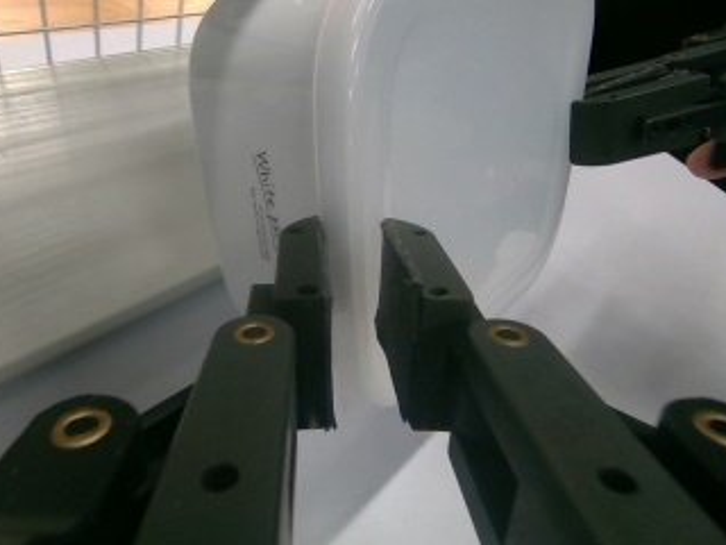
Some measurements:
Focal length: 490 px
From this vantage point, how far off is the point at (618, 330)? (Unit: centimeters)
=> 29.9 centimeters.
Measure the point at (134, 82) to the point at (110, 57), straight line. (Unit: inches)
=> ~1.1 inches
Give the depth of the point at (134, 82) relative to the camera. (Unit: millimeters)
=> About 260 millimeters.
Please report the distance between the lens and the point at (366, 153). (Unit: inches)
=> Somewhere near 4.1 inches.
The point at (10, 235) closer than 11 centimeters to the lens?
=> Nope
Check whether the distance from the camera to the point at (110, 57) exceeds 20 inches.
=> Nope
